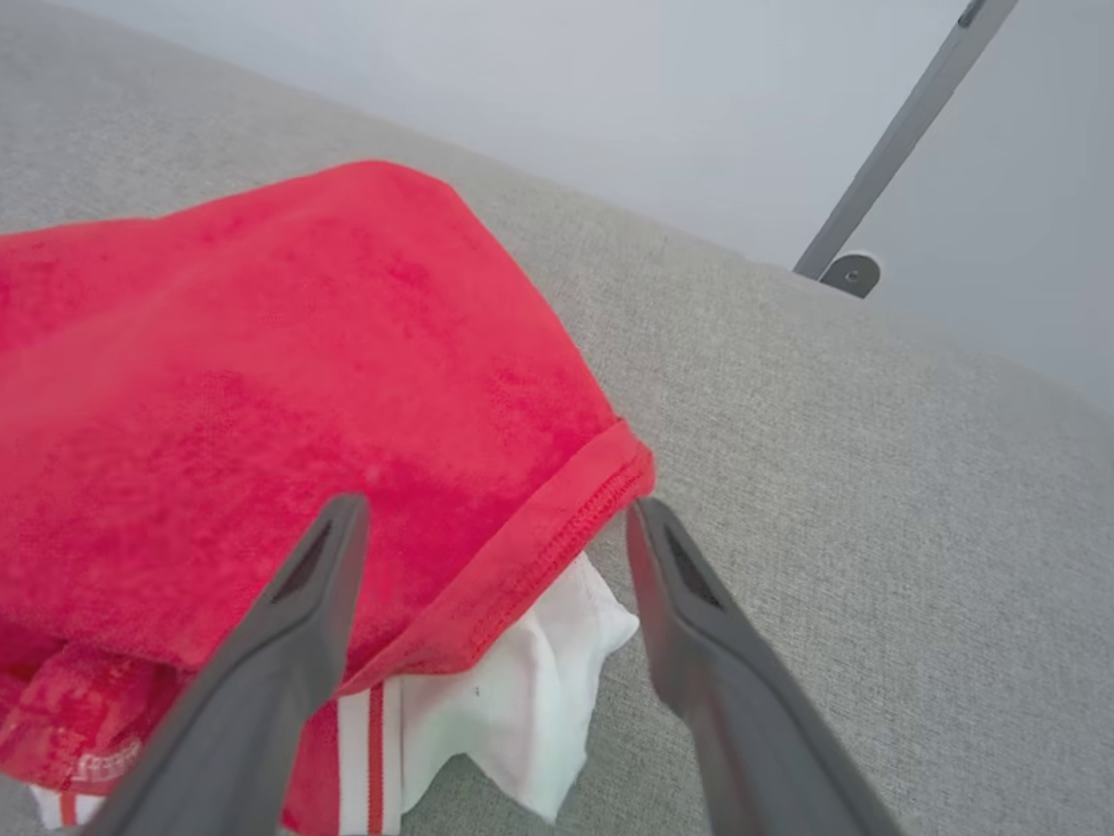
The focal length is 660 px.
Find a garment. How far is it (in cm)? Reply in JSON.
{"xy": [497, 712], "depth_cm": 17.1}
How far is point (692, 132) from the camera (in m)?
0.512
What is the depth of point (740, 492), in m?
0.256
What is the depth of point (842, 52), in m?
0.442
